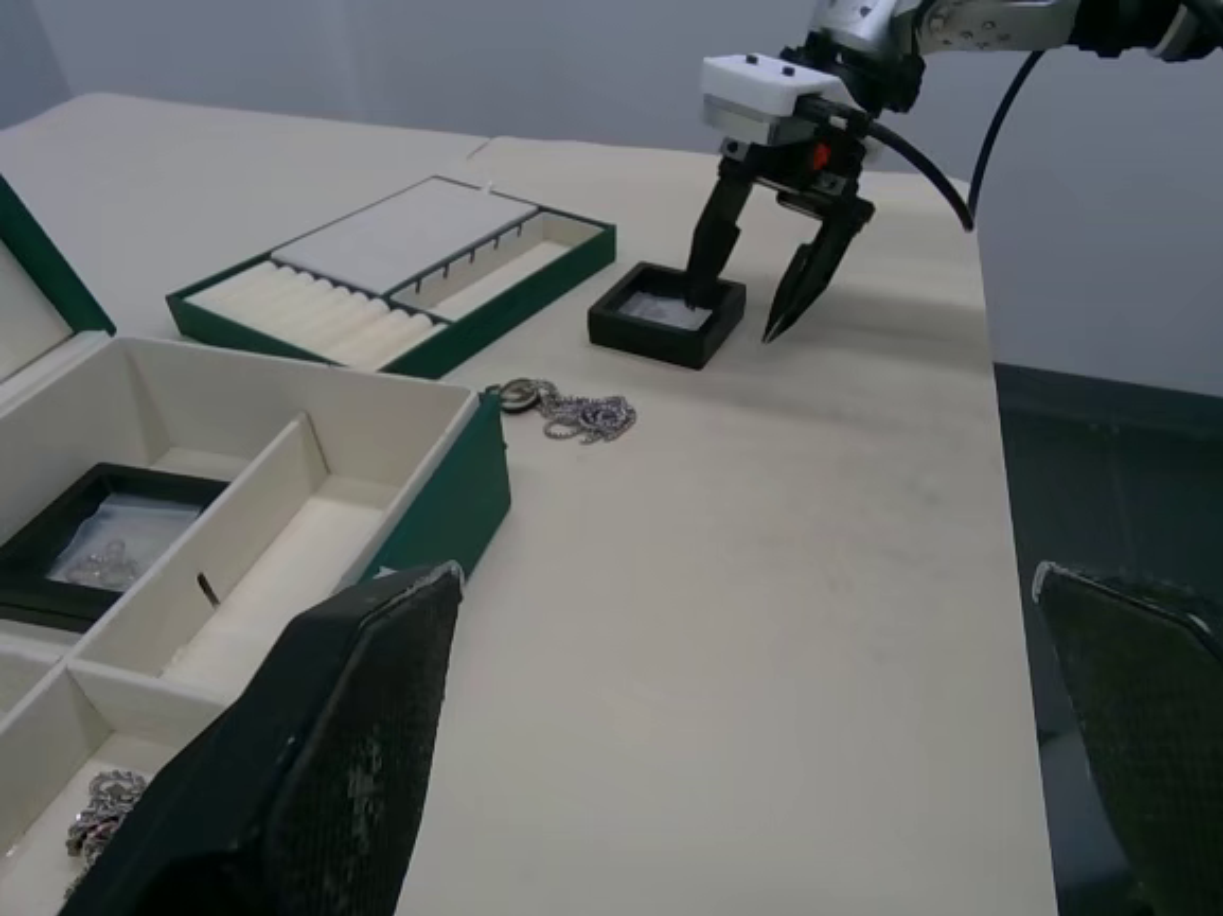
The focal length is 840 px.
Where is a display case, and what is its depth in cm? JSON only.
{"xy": [666, 314], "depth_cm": 46.7}
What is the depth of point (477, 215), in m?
0.532
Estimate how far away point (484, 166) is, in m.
0.651
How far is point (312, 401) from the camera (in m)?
0.338
